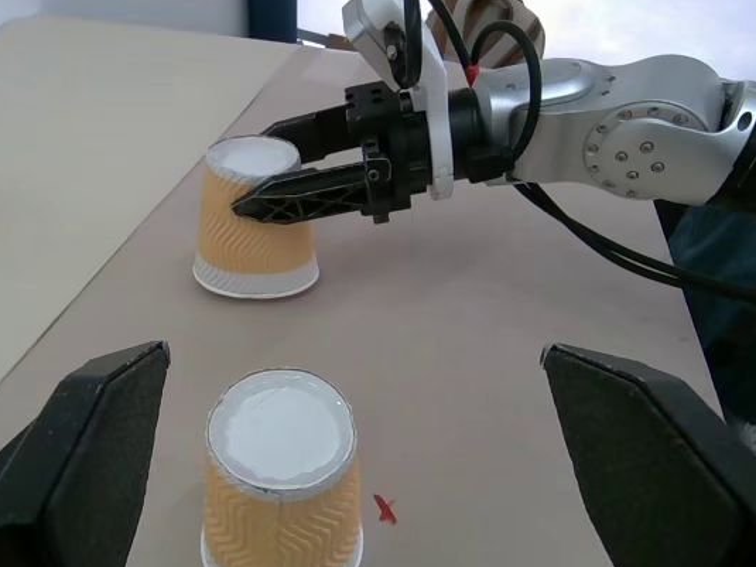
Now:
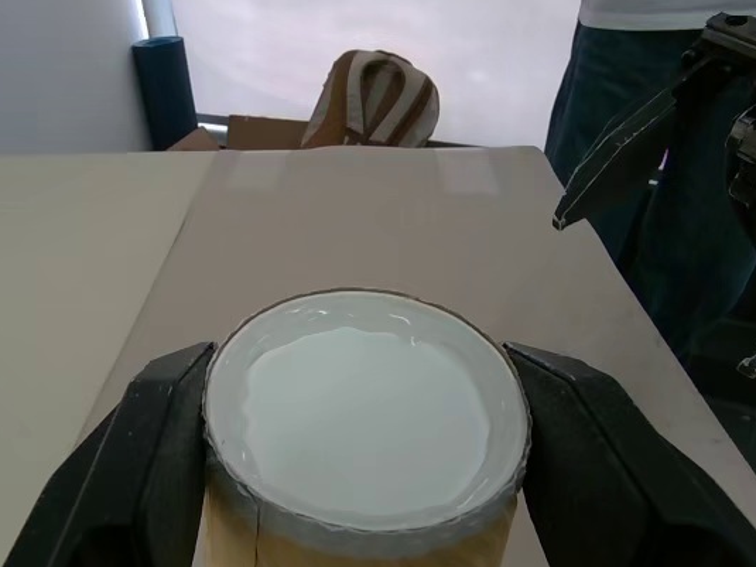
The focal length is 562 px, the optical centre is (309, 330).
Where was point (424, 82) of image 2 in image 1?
[533, 22]
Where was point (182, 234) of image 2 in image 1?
[251, 107]
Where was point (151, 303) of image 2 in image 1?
hidden
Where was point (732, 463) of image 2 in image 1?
[683, 356]
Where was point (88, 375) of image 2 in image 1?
[143, 196]
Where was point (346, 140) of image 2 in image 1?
hidden
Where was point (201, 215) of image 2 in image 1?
[272, 96]
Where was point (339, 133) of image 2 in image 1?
hidden
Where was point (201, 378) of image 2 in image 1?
on the gripper
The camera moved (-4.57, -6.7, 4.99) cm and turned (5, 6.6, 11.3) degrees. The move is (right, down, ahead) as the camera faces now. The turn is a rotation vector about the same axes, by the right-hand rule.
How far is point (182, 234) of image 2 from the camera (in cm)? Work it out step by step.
In image 1: (251, 107)
Lens distortion: small
Without the rotation = (251, 107) rotated by (-5, -6.6, -11.3) degrees = (150, 179)
Shift in y = 179 − 234 = -55 px
Pixels from centre = 179 − 330 = -151 px
Depth = (focal length × move down − pixels from centre × move ahead) / shift = (562 × (-6.7) − (-151) × 4.99) / (-55) = (-3765.4 − (-753.49)) / (-55) = -3011.91 / (-55) = 54.8 cm
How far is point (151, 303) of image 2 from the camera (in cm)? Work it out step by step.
In image 1: hidden, so can't triangulate
Depth by eye ≈ 45.3 cm
